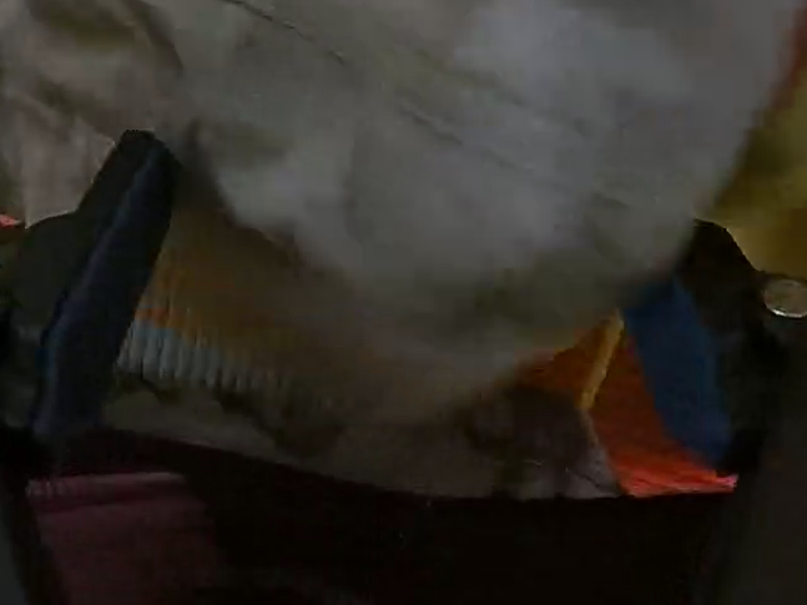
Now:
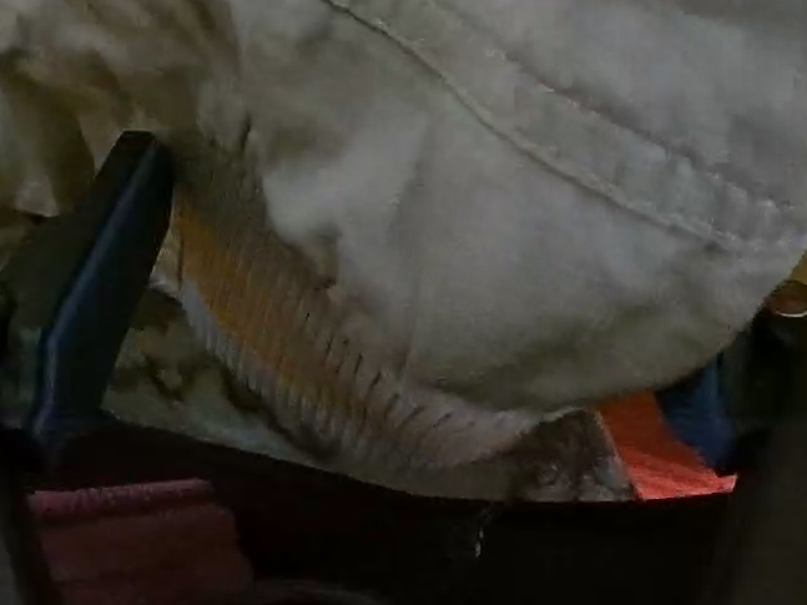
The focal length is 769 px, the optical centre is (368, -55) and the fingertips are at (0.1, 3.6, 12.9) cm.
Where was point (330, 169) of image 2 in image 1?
[277, 165]
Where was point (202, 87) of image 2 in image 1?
[154, 96]
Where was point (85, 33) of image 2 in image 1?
[51, 50]
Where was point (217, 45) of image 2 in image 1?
[165, 57]
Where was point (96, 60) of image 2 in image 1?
[61, 76]
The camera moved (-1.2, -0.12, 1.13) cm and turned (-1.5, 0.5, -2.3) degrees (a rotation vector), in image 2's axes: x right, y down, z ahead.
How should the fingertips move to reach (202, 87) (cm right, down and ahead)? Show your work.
In image 1: (154, 96)
Lens distortion: small
Without the rotation = (154, 96) rotated by (1.5, -0.5, 2.3) degrees = (142, 67)
Shift in x = 142 − 202 = -60 px
Pixels from centre = 142 − 368 = -226 px
Depth = (focal length × move right − pixels from centre × move ahead) ÷ shift = (769 × (-1.2) − (-226) × 1.13) ÷ (-60) = (-922.8 − (-255.38)) ÷ (-60) = -667.42 ÷ (-60) = 11.1 cm
Right of the camera = (x − centre x) × depth ÷ focal length = (202 − 368) × 11.1 ÷ 769 = -2.4 cm
Down from the camera = (y − centre y) × depth ÷ focal length = (87 − (-55)) × 11.1 ÷ 769 = 2.0 cm
Offset = (right, down, depth) − fingertips = (-2.4, 2.0, 11.1) − (0.1, 3.6, 12.9) = (-2.5, -1.6, -1.8) cm
Is that point where the fingertips would close? no
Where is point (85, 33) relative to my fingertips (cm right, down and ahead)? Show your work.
In image 1: (51, 50)
Lens distortion: too large to triangulate
Depth by eye ≈ 12.9 cm
Right of the camera ≈ -5.0 cm
Down from the camera ≈ 1.5 cm
Offset = (right, down, depth) − fingertips = (-5.0, 1.5, 12.9) − (0.1, 3.6, 12.9) = (-5.1, -2.1, 0.0) cm
Is that point where the fingertips would close? no
